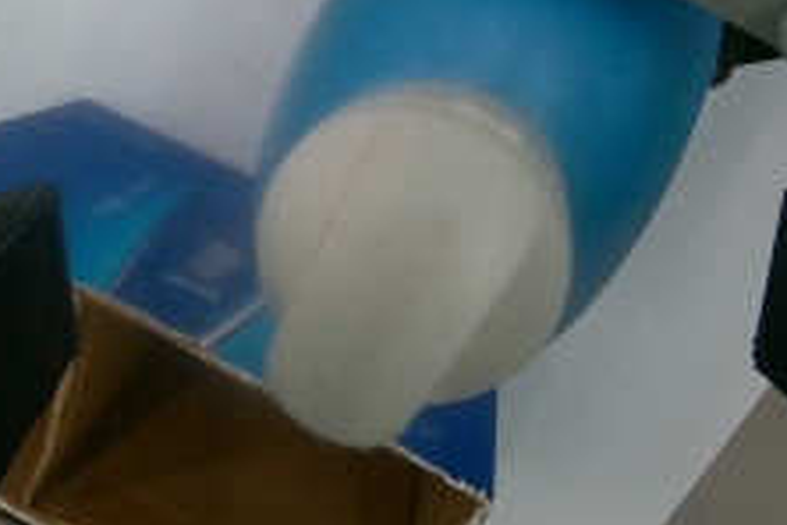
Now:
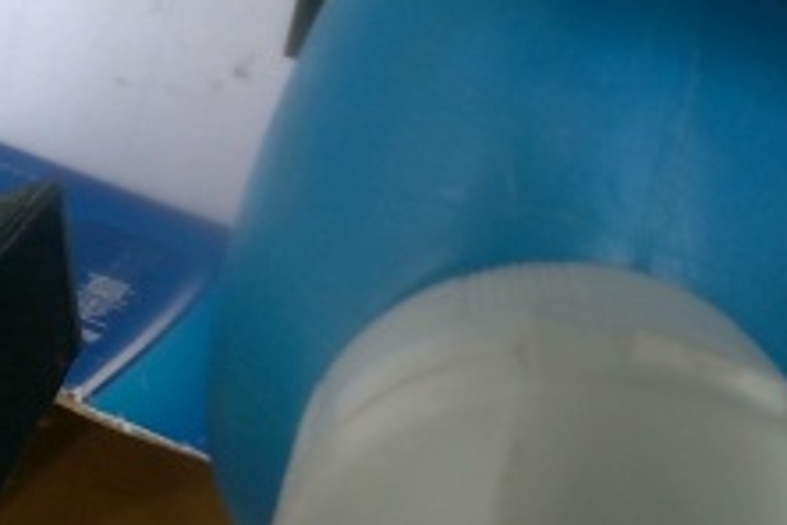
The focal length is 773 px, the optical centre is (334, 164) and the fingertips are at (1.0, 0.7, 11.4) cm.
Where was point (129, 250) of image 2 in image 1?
[237, 221]
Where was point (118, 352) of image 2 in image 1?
[236, 311]
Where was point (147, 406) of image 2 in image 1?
[262, 359]
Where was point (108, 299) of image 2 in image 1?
[223, 264]
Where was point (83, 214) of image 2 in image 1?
[199, 187]
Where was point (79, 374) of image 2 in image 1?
[200, 327]
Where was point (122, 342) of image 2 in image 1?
[238, 302]
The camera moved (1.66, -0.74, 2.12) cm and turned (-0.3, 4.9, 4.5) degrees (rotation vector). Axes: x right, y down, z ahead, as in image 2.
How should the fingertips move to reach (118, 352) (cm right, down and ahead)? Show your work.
Same point in image 1: (236, 311)
Lens distortion: small
Corrected for the turn = (236, 311) rotated by (0.3, -4.9, -4.5) degrees = (180, 319)
Shift in x = 180 - 118 = 62 px
Pixels from centre = 180 - 334 = -154 px
Depth = (focal length · move right - pixels from centre · move ahead) / shift = (773 · 1.66 - (-154) · 2.12) / 62 = (1283.18 - (-326.48)) / 62 = 1609.66 / 62 = 26.0 cm
Right of the camera = (x - centre x) · depth / focal length = (118 - 334) · 26.0 / 773 = -7.3 cm
Down from the camera = (y - centre y) · depth / focal length = (352 - 164) · 26.0 / 773 = 6.3 cm
Offset = (right, down, depth) - fingertips = (-7.3, 6.3, 26.0) - (1.0, 0.7, 11.4) = (-8.3, 5.6, 14.6) cm
Is that point where the fingertips would close? no
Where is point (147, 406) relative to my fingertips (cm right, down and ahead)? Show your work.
Same point in image 1: (262, 359)
Lens distortion: small
Corrected for the turn = (262, 359) rotated by (0.3, -4.9, -4.5) degrees = (210, 365)
Shift in x = 210 - 147 = 63 px
Pixels from centre = 210 - 334 = -124 px
Depth = (focal length · move right - pixels from centre · move ahead) / shift = (773 · 1.66 - (-124) · 2.12) / 63 = (1283.18 - (-262.88)) / 63 = 1546.06 / 63 = 24.5 cm
Right of the camera = (x - centre x) · depth / focal length = (147 - 334) · 24.5 / 773 = -5.9 cm
Down from the camera = (y - centre y) · depth / focal length = (406 - 164) · 24.5 / 773 = 7.7 cm
Offset = (right, down, depth) - fingertips = (-5.9, 7.7, 24.5) - (1.0, 0.7, 11.4) = (-6.9, 7.0, 13.1) cm
Is that point where the fingertips would close? no
